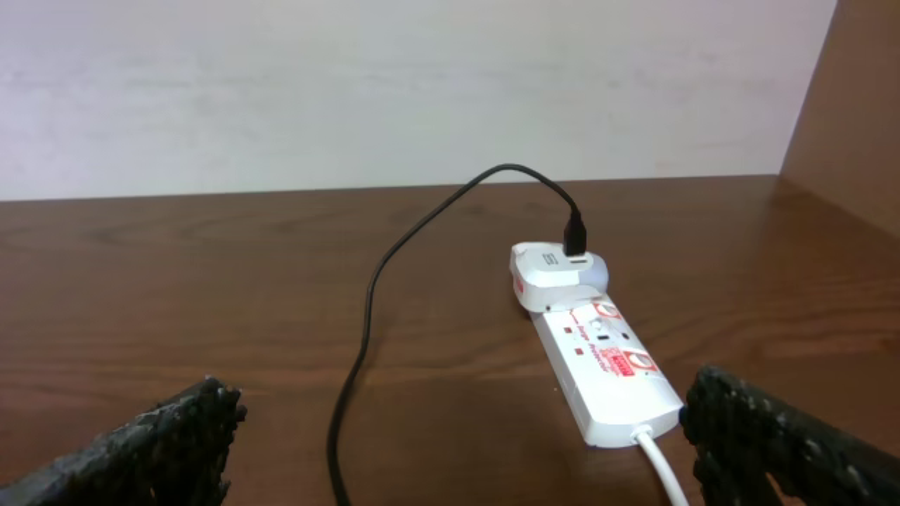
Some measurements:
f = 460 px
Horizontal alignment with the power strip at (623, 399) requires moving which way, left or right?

Right.

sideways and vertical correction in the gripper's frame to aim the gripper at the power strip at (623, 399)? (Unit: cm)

10.8 centimeters right and 12.8 centimeters down.

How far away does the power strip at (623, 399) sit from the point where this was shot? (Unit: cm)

27.8 centimeters.

